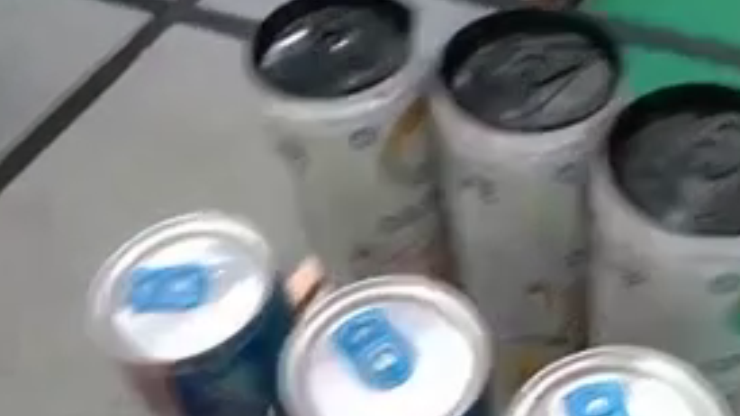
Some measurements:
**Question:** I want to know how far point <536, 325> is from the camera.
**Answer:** 29.1 cm

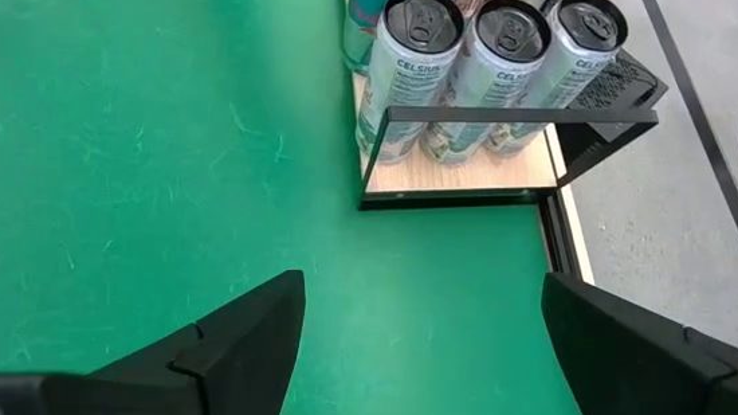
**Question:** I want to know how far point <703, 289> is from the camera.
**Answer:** 139.0 cm

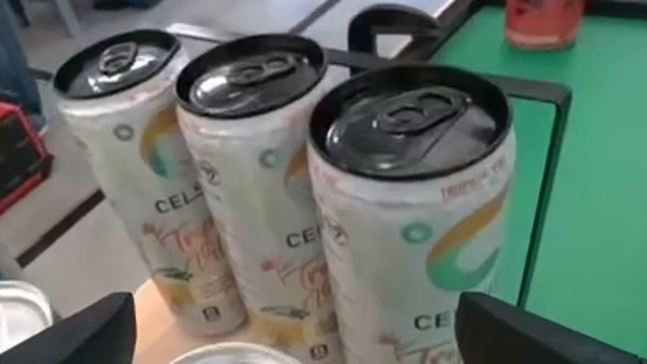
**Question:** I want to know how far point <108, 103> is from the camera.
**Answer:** 19.1 cm

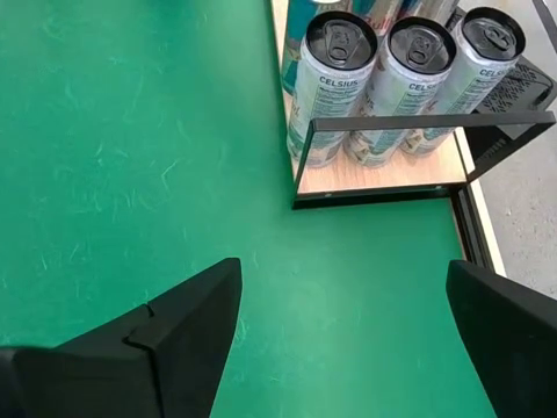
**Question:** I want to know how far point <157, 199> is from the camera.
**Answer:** 43.4 cm

